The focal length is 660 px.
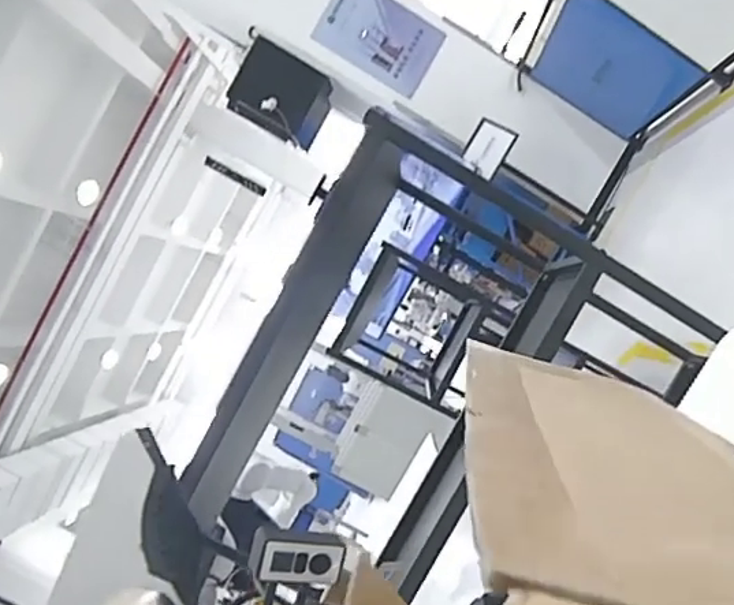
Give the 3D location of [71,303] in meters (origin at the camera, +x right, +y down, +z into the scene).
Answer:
(-2.183, 0.089, 5.485)

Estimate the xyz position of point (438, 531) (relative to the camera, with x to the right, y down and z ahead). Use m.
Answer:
(0.085, 0.320, 0.867)

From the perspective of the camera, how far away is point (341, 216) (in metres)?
0.911

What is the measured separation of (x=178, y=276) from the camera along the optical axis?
5.809 meters

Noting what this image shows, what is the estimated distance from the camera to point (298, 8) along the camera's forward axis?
3.643 meters

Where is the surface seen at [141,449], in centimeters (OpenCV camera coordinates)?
(-3.7, 2.6, 11.6)

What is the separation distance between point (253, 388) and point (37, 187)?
484.9 cm

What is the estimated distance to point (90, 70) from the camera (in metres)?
5.260

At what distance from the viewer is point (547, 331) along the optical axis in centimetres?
92.8

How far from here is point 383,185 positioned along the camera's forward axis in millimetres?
1041

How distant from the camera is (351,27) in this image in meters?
3.615

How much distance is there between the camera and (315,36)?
11.966 feet

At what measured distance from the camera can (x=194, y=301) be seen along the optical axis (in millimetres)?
5838
